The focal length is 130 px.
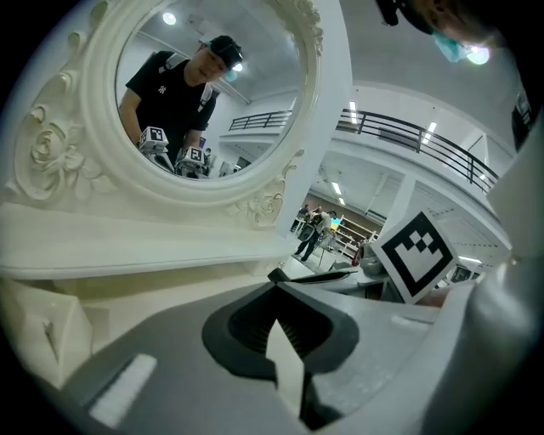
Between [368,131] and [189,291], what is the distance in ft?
11.182

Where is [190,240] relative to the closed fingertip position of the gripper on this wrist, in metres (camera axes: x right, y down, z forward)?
(-0.161, -0.014, 0.106)

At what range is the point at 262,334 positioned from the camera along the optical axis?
3.14 inches

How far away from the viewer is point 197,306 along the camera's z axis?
62mm

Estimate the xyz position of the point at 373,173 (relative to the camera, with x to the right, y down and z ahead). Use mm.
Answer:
(2234, -1009, 2332)

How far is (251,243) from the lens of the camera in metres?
0.324

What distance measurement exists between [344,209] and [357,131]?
277.0cm

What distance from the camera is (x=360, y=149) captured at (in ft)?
6.329

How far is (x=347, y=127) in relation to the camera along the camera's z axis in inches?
87.56

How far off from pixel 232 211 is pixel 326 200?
15.289ft

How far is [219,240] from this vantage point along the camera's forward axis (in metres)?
0.268

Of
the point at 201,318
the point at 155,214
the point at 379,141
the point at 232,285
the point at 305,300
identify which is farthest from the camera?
the point at 379,141

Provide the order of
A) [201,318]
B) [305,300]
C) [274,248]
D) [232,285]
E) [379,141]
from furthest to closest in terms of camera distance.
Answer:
1. [379,141]
2. [274,248]
3. [232,285]
4. [305,300]
5. [201,318]

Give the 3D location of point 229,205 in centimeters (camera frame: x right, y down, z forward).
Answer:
(-10.8, -3.5, 30.8)

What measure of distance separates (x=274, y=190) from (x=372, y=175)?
3163mm

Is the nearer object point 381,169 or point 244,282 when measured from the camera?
point 244,282

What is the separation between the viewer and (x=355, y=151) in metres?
1.991

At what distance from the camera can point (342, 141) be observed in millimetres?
2108

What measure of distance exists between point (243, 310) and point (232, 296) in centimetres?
1.8

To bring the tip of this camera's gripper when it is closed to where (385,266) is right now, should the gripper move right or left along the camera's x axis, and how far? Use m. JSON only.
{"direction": "right", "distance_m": 0.081}

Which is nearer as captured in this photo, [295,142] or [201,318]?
[201,318]

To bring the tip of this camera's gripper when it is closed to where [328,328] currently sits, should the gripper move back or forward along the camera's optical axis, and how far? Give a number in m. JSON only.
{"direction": "back", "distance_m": 0.060}

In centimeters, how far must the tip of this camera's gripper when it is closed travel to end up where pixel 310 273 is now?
44.3

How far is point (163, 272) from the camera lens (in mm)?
200

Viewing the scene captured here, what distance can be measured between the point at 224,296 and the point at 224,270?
0.259 m

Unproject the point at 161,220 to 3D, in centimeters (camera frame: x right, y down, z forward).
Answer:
(-21.6, 0.3, 20.3)

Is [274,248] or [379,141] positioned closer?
[274,248]
